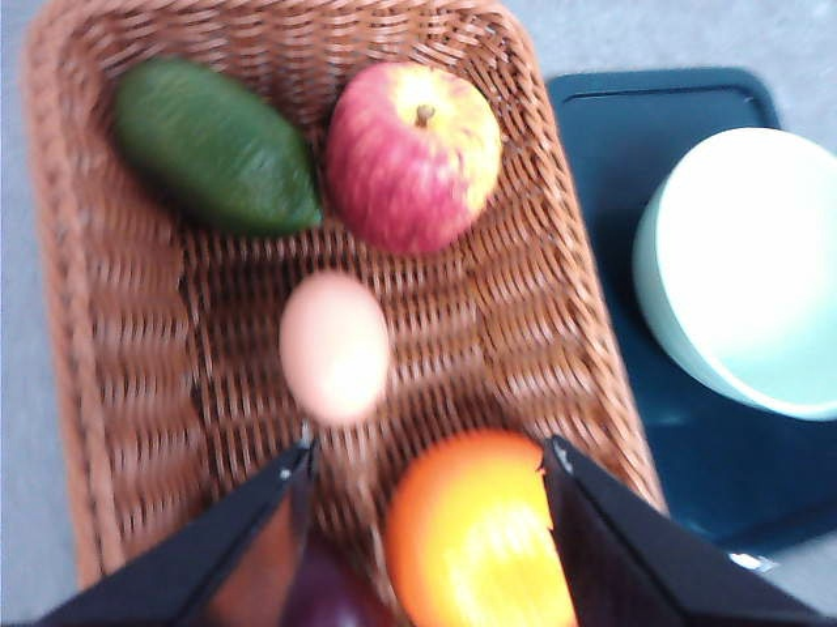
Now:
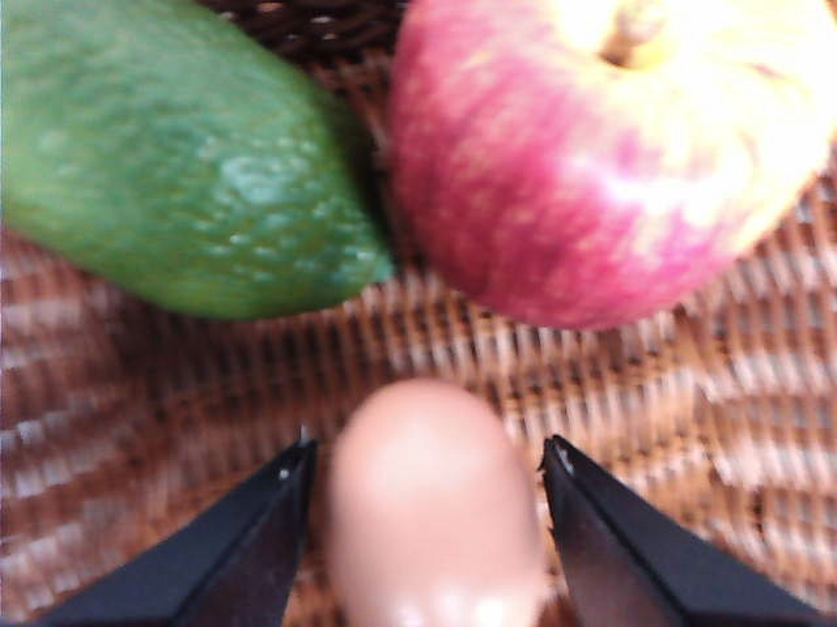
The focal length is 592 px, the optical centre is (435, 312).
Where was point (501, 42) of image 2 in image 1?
[375, 113]
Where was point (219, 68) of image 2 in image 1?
[258, 113]
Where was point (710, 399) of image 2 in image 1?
[482, 313]
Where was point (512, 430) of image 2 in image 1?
[378, 325]
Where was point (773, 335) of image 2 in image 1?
[506, 272]
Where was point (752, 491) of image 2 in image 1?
[502, 359]
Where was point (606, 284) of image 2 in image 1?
[414, 209]
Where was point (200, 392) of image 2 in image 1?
[204, 288]
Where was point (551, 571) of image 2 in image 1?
[397, 403]
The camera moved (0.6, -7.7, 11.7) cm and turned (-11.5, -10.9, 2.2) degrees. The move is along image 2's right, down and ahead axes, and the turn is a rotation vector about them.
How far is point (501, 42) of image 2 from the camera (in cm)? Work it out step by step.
In image 1: (375, 113)
Lens distortion: small
Without the rotation = (375, 113) rotated by (11.5, 10.9, -2.2) degrees = (477, -30)
Disparity in y = -30 − 42 = -72 px
Pixels from centre = -30 − 312 = -342 px
Depth = (focal length × move down − pixels from centre × move ahead) / disparity = (592 × (-7.7) − (-342) × 11.7) / (-72) = (-4558.4 − (-4001.4)) / (-72) = -557 / (-72) = 7.7 cm
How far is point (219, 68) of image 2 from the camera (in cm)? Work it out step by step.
In image 1: (258, 113)
Lens distortion: small
Without the rotation = (258, 113) rotated by (11.5, 10.9, -2.2) degrees = (355, -14)
Disparity in x = 355 − 219 = 136 px
Pixels from centre = 355 − 435 = -80 px
Depth = (focal length × move right − pixels from centre × move ahead) / disparity = (592 × 0.6 − (-80) × 11.7) / 136 = (355.2 − (-936)) / 136 = 1291.2 / 136 = 9.5 cm
